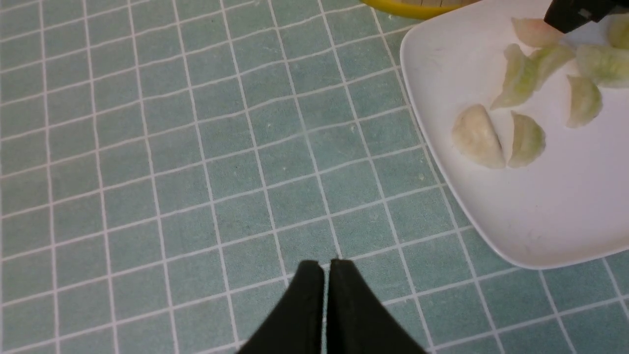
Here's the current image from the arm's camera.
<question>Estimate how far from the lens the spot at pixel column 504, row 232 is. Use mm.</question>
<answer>I'd say 342 millimetres.</answer>
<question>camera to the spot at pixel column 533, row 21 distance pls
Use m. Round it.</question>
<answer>I'd estimate 0.40 metres.</answer>
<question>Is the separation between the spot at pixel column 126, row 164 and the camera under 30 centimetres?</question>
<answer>no</answer>
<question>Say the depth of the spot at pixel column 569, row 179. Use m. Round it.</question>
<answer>About 0.35 metres from the camera.</answer>
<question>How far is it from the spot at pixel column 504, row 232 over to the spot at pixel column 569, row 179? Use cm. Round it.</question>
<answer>Close to 7 centimetres.</answer>
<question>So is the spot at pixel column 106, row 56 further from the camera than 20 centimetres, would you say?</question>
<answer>yes</answer>
